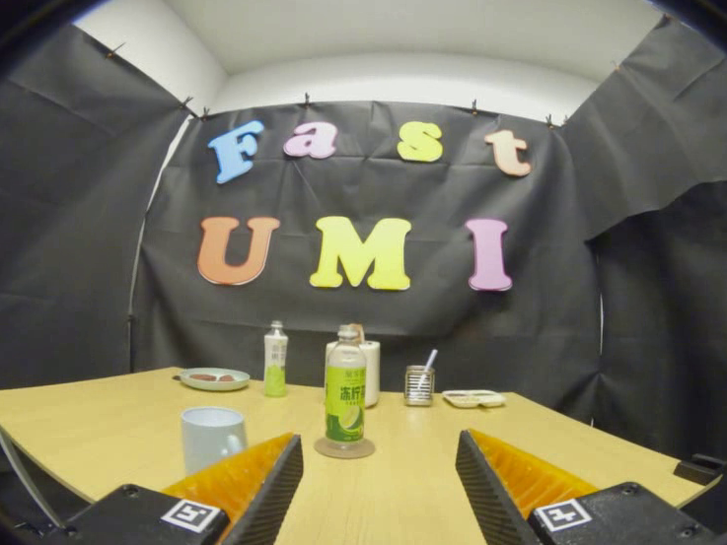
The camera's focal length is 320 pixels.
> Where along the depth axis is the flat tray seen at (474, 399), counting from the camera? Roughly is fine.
716 mm
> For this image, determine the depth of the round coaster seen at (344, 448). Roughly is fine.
409 mm
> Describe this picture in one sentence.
A gripper with two orange and black fingers faces a table holding a mug, bottles and a few other items, with colorful letters on a dark backdrop behind it.
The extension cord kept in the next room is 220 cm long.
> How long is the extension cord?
220 cm
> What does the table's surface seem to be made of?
wood or wood laminate
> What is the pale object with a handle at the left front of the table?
a mug
